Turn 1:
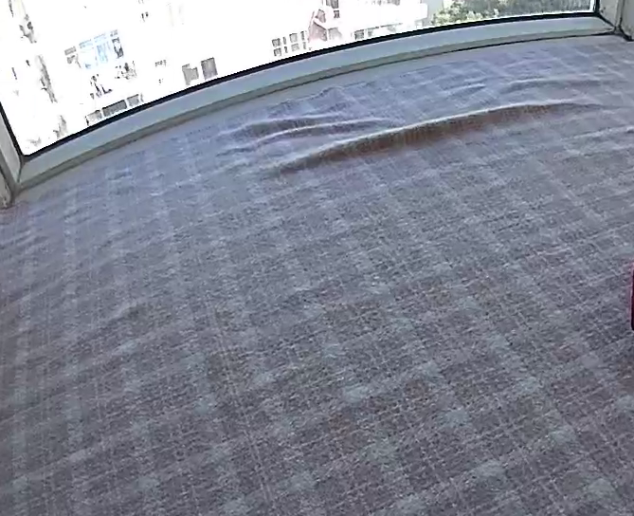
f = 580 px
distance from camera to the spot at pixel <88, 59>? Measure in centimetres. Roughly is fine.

65

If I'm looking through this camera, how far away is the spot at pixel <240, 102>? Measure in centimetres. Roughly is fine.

71

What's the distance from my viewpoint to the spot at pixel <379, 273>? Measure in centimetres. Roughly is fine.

43

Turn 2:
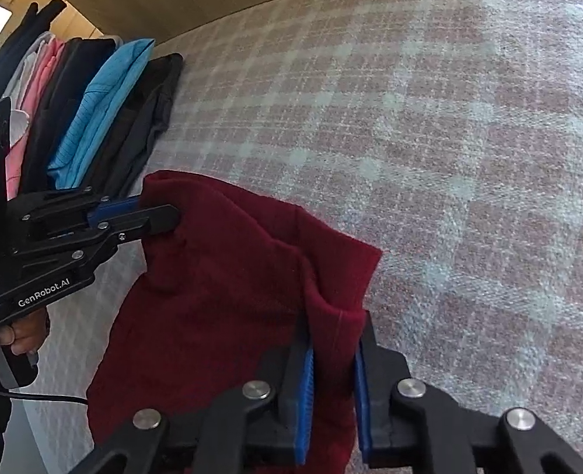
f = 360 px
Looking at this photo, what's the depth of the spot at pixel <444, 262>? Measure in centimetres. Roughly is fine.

14

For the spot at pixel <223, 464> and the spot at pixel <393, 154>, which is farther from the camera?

spot at pixel <393, 154>

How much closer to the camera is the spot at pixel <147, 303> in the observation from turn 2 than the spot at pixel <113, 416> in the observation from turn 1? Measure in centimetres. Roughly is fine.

15

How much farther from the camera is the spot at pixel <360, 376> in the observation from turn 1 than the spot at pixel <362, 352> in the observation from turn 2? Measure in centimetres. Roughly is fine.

26

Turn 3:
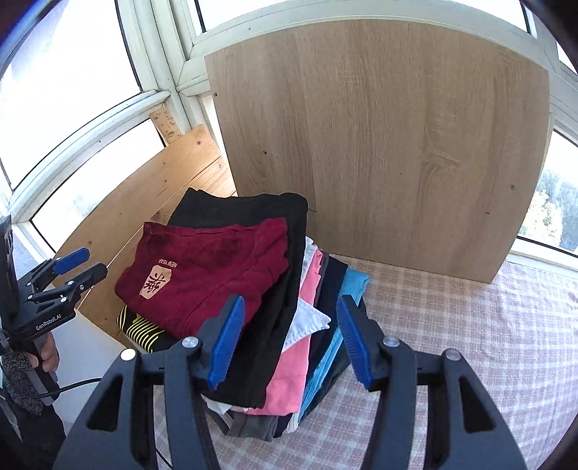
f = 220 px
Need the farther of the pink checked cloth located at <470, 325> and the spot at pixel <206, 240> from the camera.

pink checked cloth located at <470, 325>

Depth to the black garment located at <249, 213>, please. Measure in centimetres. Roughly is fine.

27

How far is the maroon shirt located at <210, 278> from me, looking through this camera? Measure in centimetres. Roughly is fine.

20

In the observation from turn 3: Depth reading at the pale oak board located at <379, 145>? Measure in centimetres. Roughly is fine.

28

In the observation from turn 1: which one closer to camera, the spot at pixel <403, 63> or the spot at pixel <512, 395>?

spot at pixel <512, 395>

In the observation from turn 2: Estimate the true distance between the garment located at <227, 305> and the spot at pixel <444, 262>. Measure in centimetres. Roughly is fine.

11

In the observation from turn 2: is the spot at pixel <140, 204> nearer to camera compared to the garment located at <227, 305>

No.

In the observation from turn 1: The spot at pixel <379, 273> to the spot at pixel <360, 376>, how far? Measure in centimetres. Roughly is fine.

10

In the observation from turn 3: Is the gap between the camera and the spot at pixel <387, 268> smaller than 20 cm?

No.

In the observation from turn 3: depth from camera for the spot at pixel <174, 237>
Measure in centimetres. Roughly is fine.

25

